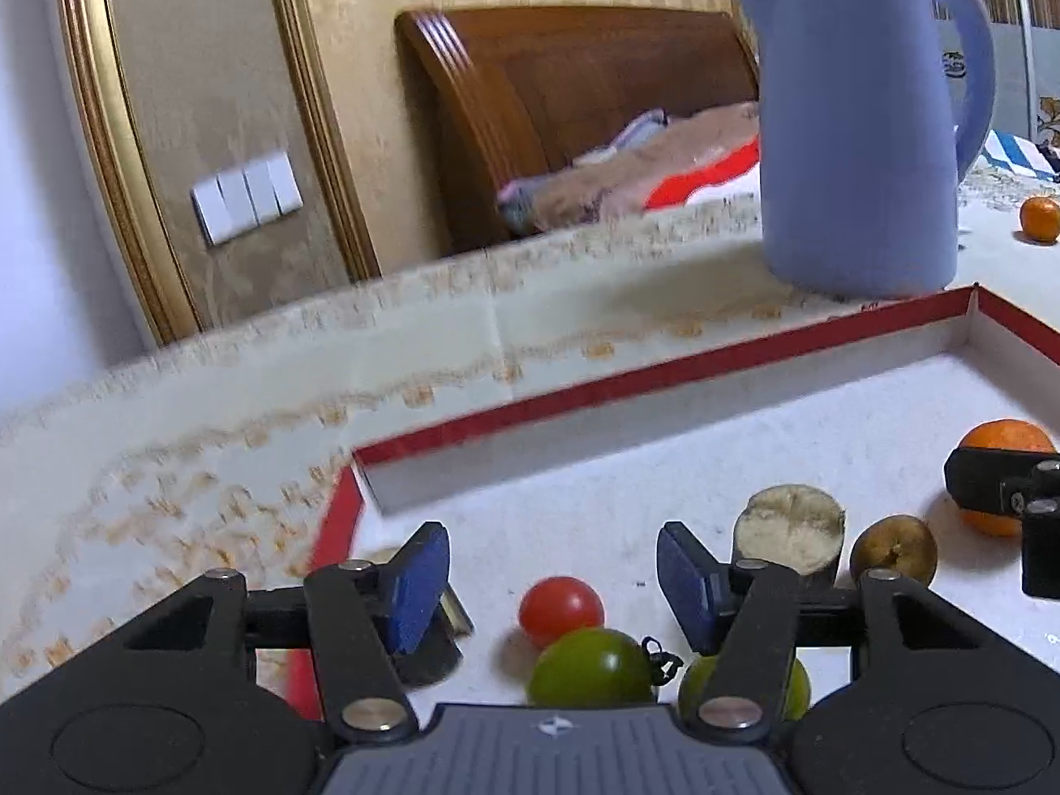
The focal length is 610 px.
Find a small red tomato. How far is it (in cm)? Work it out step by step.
Position in the image: (557, 606)
Edge pixels: (520, 623), (596, 593)
Apparent size = √((596 - 520)² + (623 - 593)²) = 82 px
True size ≈ 2.4 cm
Distance = focal length · true size / apparent size = 610 · 2.4 / 82 = 17.9 cm
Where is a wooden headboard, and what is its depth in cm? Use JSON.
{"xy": [534, 86], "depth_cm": 121.8}
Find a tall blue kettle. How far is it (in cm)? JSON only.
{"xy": [864, 155], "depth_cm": 31.8}
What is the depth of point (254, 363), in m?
0.442
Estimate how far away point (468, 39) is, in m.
1.085
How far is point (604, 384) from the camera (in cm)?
24.9
